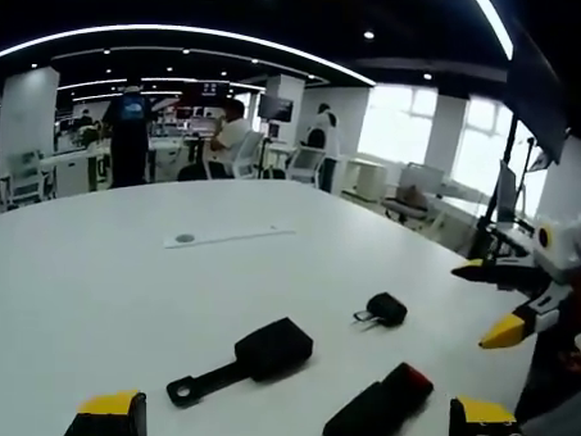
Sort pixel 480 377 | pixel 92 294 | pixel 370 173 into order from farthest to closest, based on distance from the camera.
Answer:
pixel 370 173
pixel 92 294
pixel 480 377

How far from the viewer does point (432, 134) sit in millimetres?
4074

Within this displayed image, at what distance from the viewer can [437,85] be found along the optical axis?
12.745 ft

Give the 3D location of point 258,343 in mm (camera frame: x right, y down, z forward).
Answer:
(-33, 124, 250)

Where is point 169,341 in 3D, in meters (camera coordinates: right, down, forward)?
(-0.137, 0.133, 0.259)

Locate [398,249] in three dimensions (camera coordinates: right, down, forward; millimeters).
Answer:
(269, 71, 639)

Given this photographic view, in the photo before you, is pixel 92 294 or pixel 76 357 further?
pixel 92 294

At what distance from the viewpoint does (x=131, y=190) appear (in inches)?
33.12

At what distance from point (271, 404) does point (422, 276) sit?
1.436 ft

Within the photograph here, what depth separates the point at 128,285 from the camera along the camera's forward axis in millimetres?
342

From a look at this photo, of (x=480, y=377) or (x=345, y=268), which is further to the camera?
(x=345, y=268)

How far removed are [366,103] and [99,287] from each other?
5.728 m

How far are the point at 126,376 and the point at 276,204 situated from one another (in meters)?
0.675

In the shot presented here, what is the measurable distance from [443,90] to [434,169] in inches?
90.15

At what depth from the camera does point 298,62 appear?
16.458 ft

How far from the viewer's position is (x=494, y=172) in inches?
129.43

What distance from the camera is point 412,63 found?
3687mm

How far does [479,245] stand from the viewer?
2.898 ft

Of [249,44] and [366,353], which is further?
[249,44]

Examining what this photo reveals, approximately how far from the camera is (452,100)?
3736mm

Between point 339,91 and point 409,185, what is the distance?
148.73 inches

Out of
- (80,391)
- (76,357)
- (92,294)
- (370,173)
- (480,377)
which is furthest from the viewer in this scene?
(370,173)

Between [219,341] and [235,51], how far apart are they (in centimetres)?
564.4
